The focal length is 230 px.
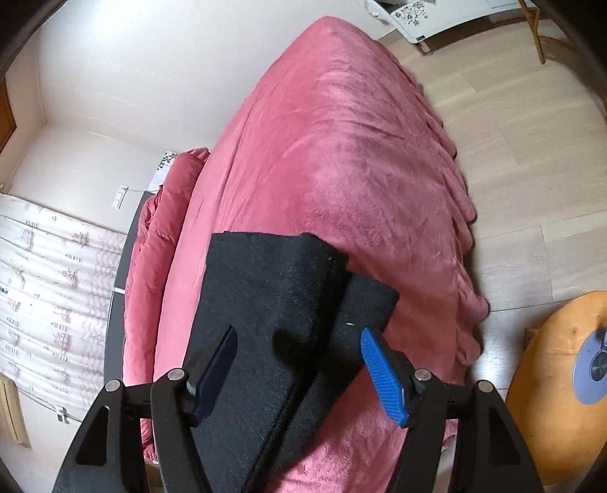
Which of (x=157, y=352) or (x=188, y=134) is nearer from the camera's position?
(x=157, y=352)

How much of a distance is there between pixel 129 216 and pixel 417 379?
2510 millimetres

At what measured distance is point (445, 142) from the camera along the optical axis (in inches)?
17.66

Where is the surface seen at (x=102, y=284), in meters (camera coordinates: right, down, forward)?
(-1.724, 0.170, 1.523)

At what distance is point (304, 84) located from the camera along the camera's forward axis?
11.42 inches

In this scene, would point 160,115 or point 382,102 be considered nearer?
point 382,102

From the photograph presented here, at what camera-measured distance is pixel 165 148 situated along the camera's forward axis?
2.02 m

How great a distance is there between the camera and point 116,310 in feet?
5.03

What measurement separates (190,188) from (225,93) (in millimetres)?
970

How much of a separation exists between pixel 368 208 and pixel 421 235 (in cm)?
8.8

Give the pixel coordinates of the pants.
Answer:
(273, 296)

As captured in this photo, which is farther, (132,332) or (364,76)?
(132,332)

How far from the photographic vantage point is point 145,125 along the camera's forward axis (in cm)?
165.3

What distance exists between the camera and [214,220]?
1.352 feet

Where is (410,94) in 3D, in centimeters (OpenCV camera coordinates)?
(27.5, -42.1, 41.6)

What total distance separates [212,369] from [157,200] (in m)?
1.27

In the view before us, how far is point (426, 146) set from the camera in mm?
338

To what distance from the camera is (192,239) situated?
0.59 meters

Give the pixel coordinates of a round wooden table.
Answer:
[561, 383]
